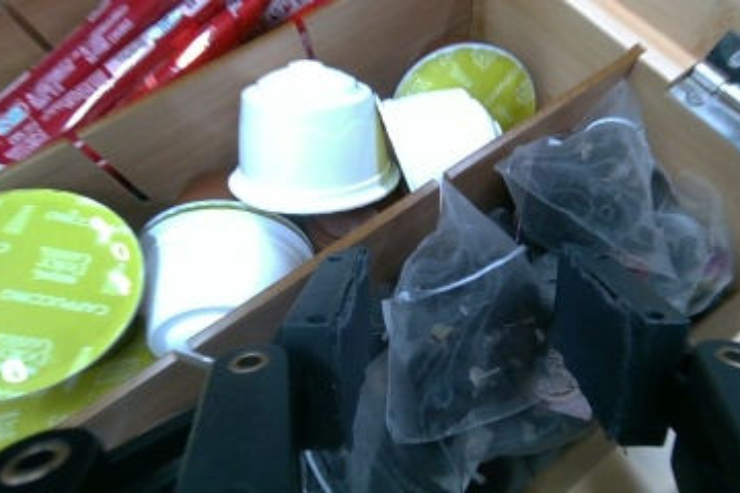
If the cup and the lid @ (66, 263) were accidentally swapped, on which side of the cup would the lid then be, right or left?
Right

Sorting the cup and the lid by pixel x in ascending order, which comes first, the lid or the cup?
The lid

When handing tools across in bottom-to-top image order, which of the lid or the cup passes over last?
The cup

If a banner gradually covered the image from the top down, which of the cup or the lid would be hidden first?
The cup

